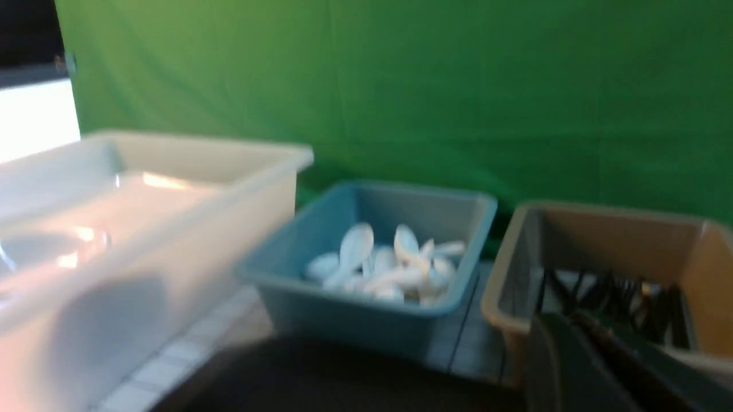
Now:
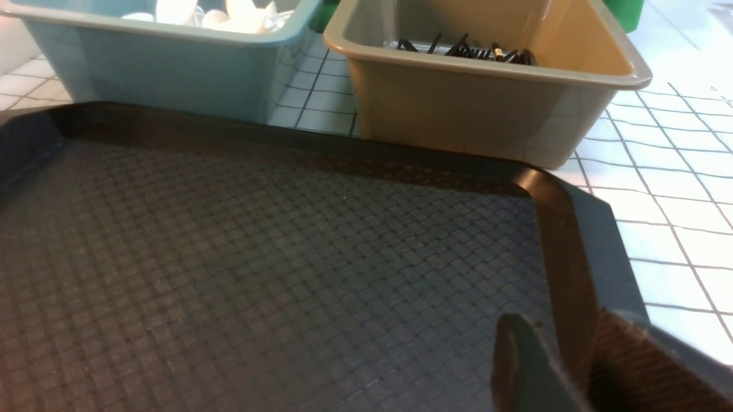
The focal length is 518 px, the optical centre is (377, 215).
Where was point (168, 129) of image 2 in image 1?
[346, 366]
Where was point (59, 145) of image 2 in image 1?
[264, 379]
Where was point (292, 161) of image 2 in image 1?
[449, 410]
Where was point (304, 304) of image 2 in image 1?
out of view
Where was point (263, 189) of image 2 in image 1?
out of view
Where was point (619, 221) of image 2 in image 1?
out of view
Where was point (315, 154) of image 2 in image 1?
[469, 403]
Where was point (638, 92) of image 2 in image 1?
out of view
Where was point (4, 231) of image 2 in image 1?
out of view
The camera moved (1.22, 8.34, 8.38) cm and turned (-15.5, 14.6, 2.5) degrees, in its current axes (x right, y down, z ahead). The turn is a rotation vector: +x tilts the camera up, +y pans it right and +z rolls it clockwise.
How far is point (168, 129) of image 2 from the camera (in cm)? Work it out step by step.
Same point in image 1: (346, 366)
Lens distortion: small
Without the rotation = (346, 366) rotated by (15.5, -14.6, -2.5) degrees = (216, 229)
Parallax in y = 229 - 129 = 100 px
Pixels from centre = 229 - 215 = 14 px
Depth = (focal length * move down - pixels from centre * move ahead) / parallax = (518 * 8.34 - 14 * 8.38) / 100 = (4320.12 - 117.32) / 100 = 4202.8 / 100 = 42.0 cm
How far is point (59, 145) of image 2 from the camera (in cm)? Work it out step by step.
Same point in image 1: (264, 379)
Lens distortion: small
Without the rotation = (264, 379) rotated by (15.5, -14.6, -2.5) degrees = (128, 249)
Parallax in y = 249 - 145 = 104 px
Pixels from centre = 249 - 215 = 34 px
Depth = (focal length * move down - pixels from centre * move ahead) / parallax = (518 * 8.34 - 34 * 8.38) / 104 = (4320.12 - 284.92) / 104 = 4035.2 / 104 = 38.8 cm
